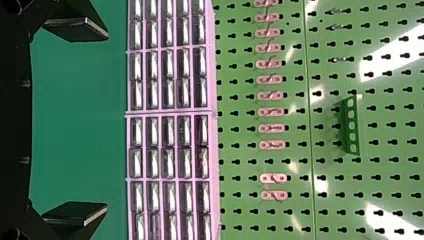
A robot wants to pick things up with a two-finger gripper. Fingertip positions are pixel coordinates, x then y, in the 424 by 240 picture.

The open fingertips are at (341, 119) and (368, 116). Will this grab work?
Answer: Yes

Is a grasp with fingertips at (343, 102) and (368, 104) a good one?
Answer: No

